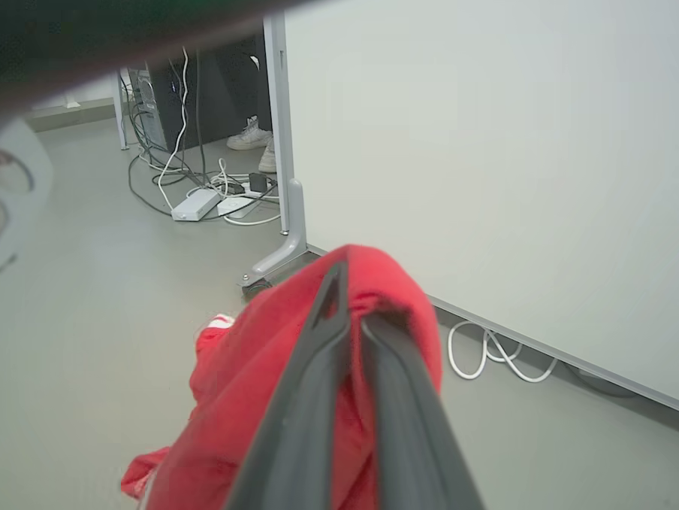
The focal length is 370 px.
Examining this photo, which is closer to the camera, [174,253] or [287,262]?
[287,262]

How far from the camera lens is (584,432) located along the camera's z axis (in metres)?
0.581

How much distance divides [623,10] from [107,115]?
2.629 m

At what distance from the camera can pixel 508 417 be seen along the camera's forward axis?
24.01 inches

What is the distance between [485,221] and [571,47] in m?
0.273

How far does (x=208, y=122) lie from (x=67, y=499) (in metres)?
1.664

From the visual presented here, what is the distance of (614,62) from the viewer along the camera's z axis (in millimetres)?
418

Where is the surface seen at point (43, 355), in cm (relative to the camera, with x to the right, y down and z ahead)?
(-58.5, 19.9, 73.7)

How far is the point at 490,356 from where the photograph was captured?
0.719 meters

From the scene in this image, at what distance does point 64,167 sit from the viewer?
5.385 feet

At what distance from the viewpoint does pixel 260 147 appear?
6.220ft

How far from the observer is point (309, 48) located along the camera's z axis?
69.0 cm

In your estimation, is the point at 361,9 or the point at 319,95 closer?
the point at 361,9

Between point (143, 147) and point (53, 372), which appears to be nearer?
point (53, 372)

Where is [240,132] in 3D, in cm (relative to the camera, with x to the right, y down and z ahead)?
(-52.8, -65.4, 198.7)

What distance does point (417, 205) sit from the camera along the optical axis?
27.00 inches

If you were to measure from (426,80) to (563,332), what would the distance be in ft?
1.576

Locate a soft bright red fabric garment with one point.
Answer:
[233, 393]
